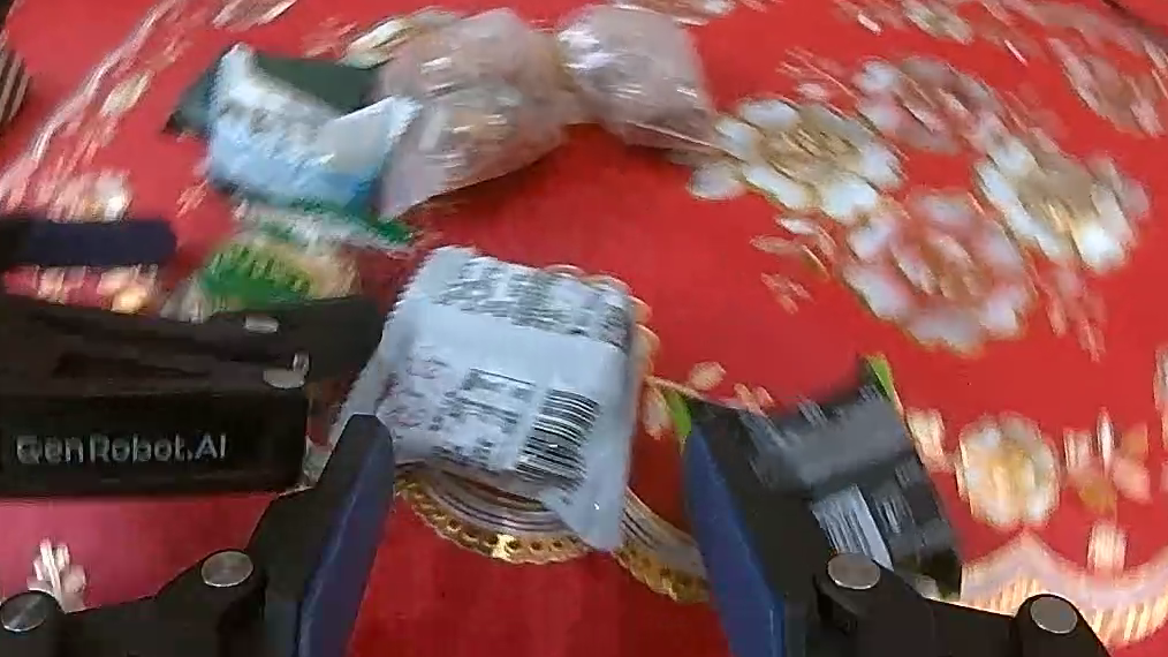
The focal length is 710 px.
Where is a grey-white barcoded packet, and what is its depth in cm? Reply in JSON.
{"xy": [510, 391], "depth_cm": 15.4}
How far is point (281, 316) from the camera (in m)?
0.15
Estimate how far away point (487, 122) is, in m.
0.20
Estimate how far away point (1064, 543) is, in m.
0.13
